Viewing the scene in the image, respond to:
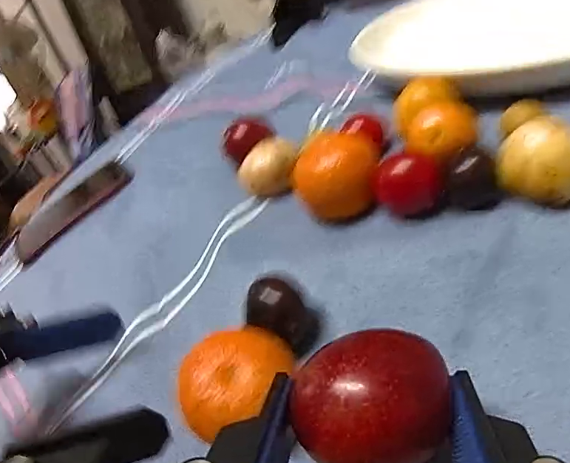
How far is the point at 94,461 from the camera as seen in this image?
0.362 feet

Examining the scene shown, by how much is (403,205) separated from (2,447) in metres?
0.26

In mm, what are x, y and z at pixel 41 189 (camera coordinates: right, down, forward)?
(-1215, -225, 2019)

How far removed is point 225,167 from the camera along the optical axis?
13.94 inches

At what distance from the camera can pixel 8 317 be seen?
189mm

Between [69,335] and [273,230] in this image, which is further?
[273,230]

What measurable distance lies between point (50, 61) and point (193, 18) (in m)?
0.97

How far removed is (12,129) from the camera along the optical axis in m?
3.15

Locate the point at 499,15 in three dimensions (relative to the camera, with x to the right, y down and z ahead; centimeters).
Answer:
(19.5, -21.6, 37.0)

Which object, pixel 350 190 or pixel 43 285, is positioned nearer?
pixel 350 190

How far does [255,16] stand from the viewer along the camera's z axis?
1556 millimetres

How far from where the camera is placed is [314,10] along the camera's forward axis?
26.61 inches

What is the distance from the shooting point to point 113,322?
0.20 m

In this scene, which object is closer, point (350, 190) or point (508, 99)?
point (350, 190)

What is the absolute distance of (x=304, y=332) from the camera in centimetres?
17.0

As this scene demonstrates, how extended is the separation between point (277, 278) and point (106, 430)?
0.280 feet

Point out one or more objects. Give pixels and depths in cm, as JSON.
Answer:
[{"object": "red apple", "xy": [372, 404], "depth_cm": 9.3}]

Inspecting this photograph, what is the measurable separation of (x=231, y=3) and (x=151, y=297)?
1602mm
